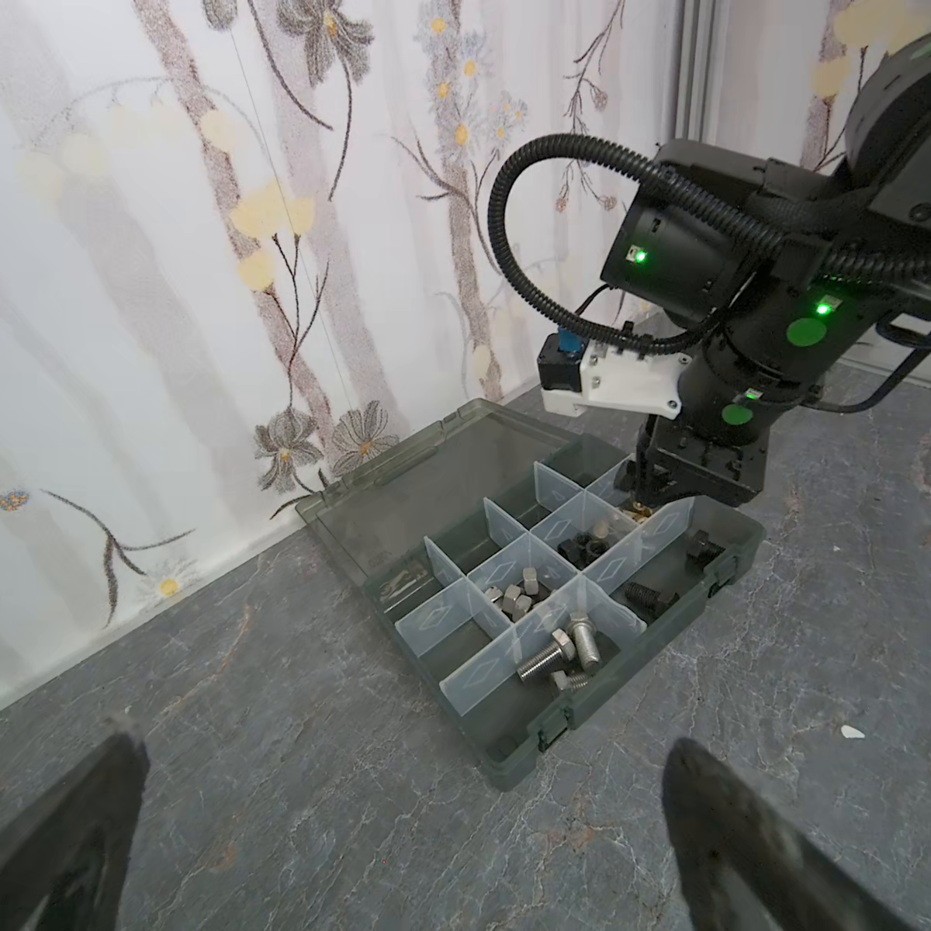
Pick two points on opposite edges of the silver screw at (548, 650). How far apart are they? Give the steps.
True span ≈ 4.8 cm
Endpoints: (516, 667), (571, 640)
Span in the image = √((571 − 516)² + (667 − 640)²) = 61 px
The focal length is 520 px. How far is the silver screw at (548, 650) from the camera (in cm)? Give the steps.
Distance from the camera = focal length × true span / span in the image = 520 × 4.8 / 61 = 40.9 cm
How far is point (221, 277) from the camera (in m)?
0.513
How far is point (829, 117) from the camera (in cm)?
60.7
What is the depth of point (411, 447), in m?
0.687
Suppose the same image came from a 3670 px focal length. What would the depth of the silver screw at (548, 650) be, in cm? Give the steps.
Distance from the camera = focal length × true span / span in the image = 3670 × 4.8 / 61 = 288.8 cm
